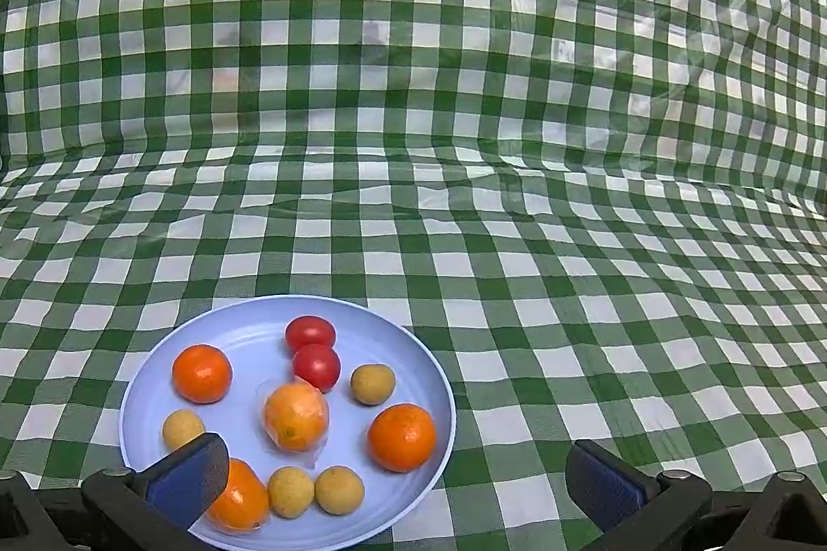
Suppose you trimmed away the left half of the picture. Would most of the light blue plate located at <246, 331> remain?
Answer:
No.
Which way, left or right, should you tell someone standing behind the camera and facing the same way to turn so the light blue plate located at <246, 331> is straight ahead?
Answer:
Left.
